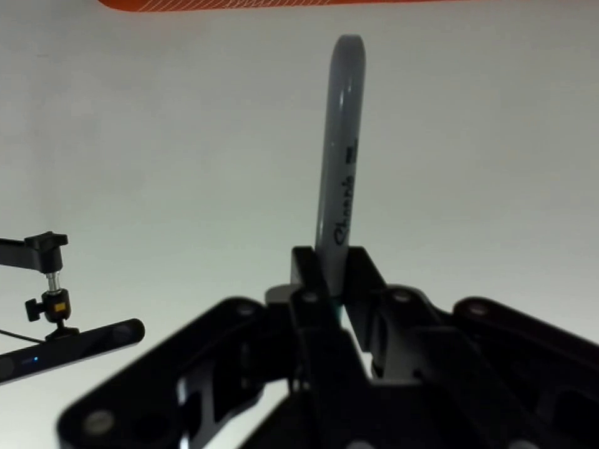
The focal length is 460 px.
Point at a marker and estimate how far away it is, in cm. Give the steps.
Position in the image: (342, 137)
Endpoints: (322, 163), (355, 166)
Span in the image = sqrt((355 - 322)^2 + (166 - 163)^2) = 33 px
Real span: about 1.1 cm
Depth = focal length * real span / span in the image = 460 * 1.1 / 33 = 15.3 cm
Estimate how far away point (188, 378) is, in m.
0.097
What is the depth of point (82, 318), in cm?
112.3
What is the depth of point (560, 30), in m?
0.973
